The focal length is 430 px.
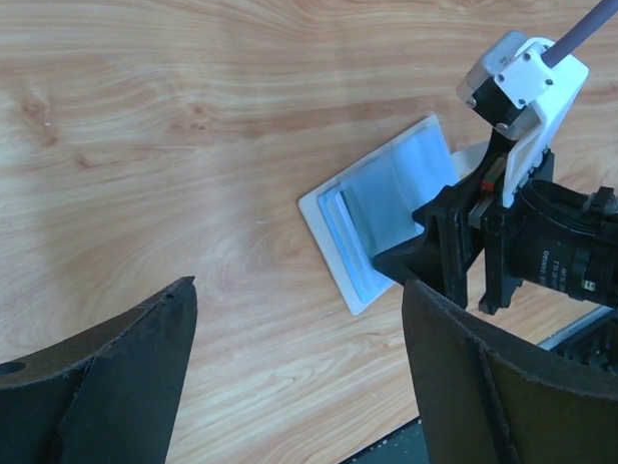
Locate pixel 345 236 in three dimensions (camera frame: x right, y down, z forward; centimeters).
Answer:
(2.8, 0.3, 33.6)

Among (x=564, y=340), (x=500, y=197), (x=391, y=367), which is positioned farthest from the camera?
(x=564, y=340)

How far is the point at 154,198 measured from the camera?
267 millimetres

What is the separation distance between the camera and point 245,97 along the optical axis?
298 mm

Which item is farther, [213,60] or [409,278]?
[409,278]

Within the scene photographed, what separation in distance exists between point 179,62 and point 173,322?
0.210 meters

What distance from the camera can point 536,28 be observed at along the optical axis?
18.40 inches

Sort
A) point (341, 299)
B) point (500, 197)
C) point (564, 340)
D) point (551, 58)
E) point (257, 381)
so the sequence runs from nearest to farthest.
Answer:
point (551, 58)
point (500, 197)
point (257, 381)
point (341, 299)
point (564, 340)

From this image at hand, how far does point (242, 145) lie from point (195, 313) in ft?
0.573

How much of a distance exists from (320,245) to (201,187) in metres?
0.098

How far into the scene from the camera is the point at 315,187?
32.7cm

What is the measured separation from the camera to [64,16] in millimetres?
242

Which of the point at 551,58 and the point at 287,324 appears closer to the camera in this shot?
the point at 551,58

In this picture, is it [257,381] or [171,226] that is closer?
[171,226]

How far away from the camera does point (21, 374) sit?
6.7cm

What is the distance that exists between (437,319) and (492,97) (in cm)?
13.5

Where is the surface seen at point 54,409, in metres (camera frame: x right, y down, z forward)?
(-0.037, 0.026, 0.062)

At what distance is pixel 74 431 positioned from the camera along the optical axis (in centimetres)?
6.8

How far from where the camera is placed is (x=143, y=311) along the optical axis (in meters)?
0.107

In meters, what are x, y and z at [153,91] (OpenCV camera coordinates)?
(-0.097, -0.087, 0.267)

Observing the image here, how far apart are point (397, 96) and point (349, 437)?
28.2cm

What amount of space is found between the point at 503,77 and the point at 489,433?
16.7 cm

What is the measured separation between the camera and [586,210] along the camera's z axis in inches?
8.97
